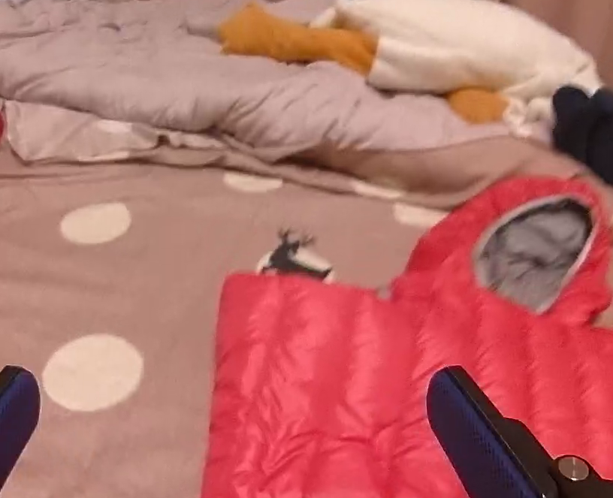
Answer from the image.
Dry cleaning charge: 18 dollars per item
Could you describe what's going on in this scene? A garment is laid out on a bed whose sheet has pale round spots. Behind it are a rumpled quilt and a white and orange-yellow soft item, with something dark at the right edge. Parts of a gripper show at the bottom of the view.
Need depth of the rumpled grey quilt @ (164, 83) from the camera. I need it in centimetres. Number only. 59.5
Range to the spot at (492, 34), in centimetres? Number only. 62.9
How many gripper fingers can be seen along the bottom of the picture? Two gripper fingers are visible.
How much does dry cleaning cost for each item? 18 dollars
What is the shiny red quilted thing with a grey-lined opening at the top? A hooded puffer jacket or vest
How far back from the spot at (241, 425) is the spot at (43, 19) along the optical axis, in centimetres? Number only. 46.7
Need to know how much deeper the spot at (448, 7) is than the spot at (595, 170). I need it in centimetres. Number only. 9.3
